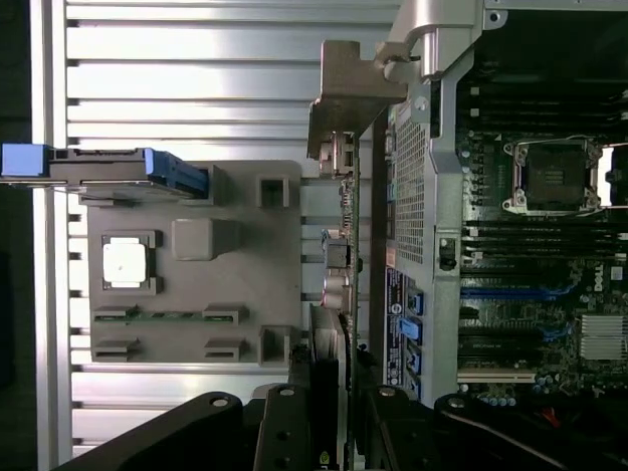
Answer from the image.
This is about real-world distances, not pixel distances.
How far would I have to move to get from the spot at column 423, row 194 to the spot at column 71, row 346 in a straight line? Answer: 39.1 cm
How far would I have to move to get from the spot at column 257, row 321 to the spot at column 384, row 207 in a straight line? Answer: 17.4 cm
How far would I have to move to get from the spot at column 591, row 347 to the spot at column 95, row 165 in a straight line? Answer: 46.6 cm
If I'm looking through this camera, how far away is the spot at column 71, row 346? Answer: 41.4 cm
